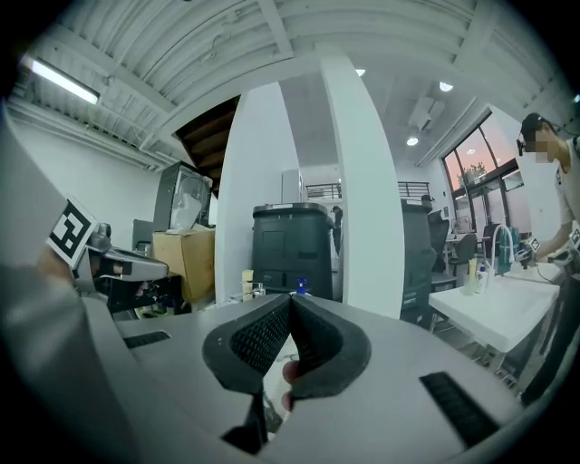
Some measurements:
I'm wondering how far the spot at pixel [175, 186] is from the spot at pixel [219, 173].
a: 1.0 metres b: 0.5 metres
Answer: a
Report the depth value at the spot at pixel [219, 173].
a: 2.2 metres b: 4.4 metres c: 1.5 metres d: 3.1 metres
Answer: a
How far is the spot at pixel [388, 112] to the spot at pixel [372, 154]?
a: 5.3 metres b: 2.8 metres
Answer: a
